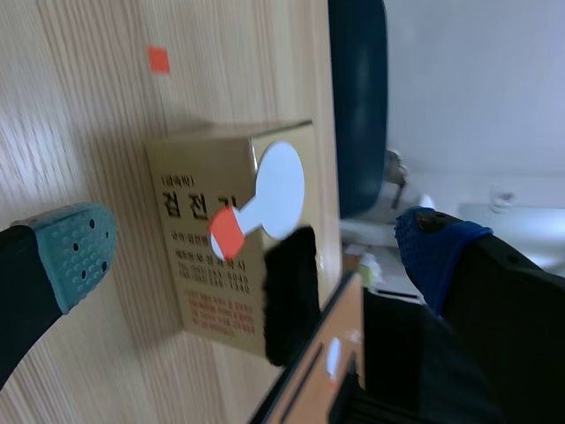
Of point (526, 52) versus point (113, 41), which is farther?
point (526, 52)

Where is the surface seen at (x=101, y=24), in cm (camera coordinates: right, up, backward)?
(-12.4, 12.4, -22.8)

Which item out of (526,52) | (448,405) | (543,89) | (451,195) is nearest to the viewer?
(448,405)

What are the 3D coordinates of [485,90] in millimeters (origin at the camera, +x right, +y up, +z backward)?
(964, 584, -1670)

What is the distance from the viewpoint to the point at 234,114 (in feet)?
1.188

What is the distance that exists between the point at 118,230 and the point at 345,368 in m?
0.721

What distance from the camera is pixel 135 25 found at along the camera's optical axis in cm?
25.0

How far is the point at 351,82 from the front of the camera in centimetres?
62.3

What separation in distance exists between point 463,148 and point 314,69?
2048mm

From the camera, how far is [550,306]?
0.205 feet

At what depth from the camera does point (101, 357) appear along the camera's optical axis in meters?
0.253

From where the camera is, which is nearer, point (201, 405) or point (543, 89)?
point (201, 405)

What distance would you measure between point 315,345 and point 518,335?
0.605 meters

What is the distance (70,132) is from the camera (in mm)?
218

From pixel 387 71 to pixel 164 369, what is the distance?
602 mm

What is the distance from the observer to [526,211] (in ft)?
7.885

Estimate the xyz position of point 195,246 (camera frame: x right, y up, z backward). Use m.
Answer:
(-0.073, -0.029, -0.275)

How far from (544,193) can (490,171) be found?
36.4cm

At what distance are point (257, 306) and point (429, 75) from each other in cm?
171.8

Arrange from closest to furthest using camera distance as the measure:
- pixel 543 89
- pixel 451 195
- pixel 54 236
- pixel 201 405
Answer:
pixel 54 236, pixel 201 405, pixel 543 89, pixel 451 195

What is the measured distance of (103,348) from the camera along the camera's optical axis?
0.833ft

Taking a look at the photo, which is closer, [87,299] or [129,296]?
[87,299]

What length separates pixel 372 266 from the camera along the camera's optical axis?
2.337 meters
